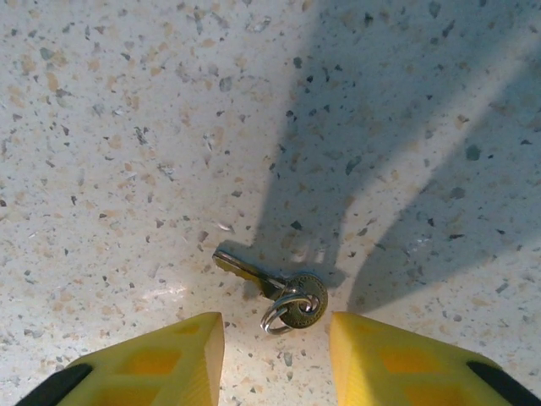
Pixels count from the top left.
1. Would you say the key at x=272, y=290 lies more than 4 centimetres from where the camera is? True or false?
True.
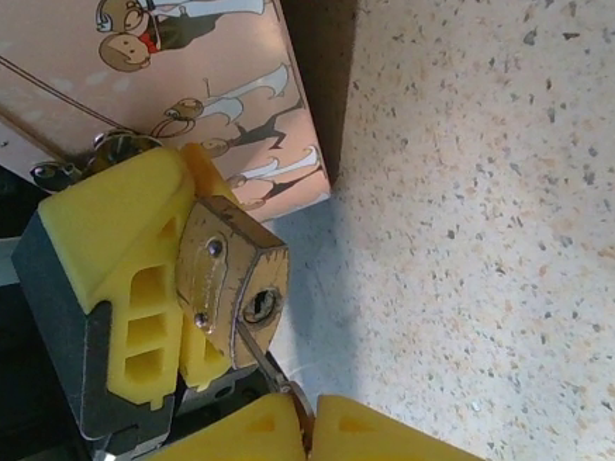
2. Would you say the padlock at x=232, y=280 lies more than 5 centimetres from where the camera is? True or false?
True.
